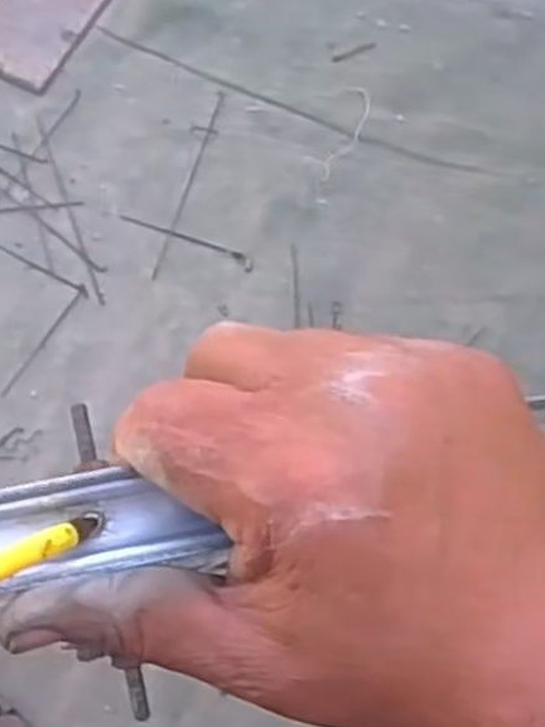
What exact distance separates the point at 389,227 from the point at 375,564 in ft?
2.485

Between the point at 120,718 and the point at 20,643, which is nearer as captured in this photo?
the point at 20,643

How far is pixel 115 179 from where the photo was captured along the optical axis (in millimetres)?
964

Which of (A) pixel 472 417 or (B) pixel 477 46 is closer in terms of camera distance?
(A) pixel 472 417

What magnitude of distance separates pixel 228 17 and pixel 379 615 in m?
0.924

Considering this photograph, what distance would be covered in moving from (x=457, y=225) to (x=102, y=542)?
75.2 centimetres

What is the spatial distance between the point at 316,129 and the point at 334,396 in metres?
0.807

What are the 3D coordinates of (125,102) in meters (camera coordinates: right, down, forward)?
(-0.150, -0.258, 0.995)

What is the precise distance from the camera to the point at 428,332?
895 millimetres

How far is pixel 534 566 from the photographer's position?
0.217 metres

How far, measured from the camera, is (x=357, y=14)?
1.029 metres

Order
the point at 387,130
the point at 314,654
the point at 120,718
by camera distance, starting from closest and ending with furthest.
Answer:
the point at 314,654, the point at 120,718, the point at 387,130

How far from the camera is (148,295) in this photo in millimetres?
904

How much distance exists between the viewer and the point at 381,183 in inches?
37.34

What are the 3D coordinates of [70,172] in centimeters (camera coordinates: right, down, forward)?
(-20.2, -18.6, 96.5)

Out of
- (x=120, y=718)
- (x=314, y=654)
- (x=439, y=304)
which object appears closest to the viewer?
(x=314, y=654)

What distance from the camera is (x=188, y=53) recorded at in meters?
1.011

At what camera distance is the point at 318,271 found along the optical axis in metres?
0.914

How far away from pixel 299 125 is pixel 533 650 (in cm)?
82.7

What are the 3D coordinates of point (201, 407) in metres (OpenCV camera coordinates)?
(-0.016, 0.010, 0.208)

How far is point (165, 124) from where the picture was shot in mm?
989

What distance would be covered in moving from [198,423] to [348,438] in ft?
0.109

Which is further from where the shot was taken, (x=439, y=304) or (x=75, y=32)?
(x=75, y=32)
